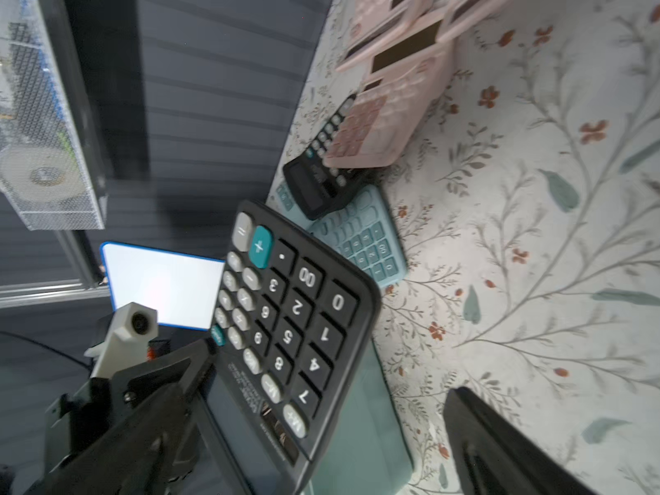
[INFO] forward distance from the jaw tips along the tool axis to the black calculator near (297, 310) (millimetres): 42
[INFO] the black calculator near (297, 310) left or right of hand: left
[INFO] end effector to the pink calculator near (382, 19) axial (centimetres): 32.3
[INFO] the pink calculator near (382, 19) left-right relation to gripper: right
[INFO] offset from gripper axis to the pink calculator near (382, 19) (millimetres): right 71; up 158
